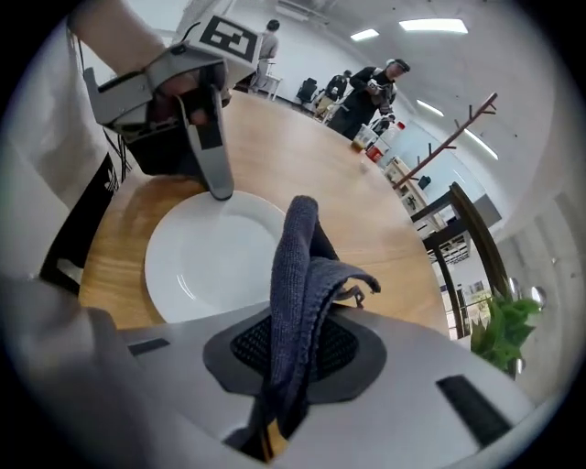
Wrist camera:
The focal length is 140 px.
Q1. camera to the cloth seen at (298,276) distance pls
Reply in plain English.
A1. It's roughly 7.8cm from the lens.

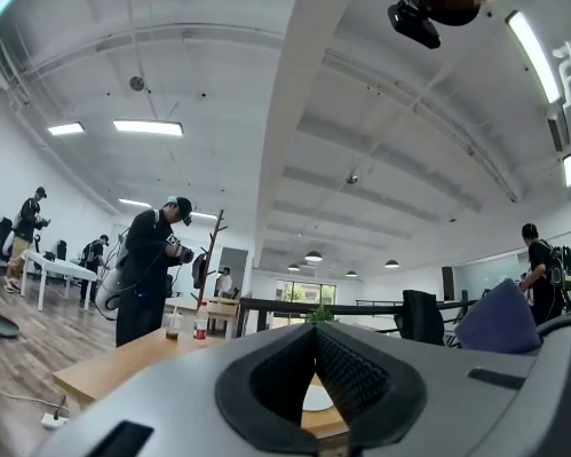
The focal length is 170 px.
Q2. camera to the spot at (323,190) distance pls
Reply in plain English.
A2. It's roughly 438.7cm from the lens.

